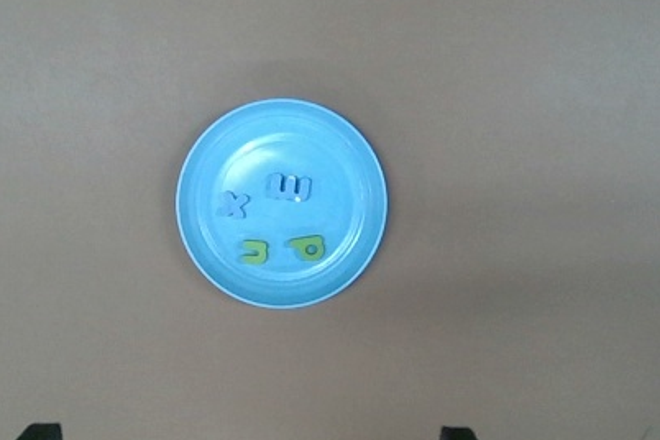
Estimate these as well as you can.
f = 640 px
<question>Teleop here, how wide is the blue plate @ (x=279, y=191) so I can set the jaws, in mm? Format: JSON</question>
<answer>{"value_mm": 198}</answer>
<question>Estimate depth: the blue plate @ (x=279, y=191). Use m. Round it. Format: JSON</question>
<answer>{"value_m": 0.62}</answer>
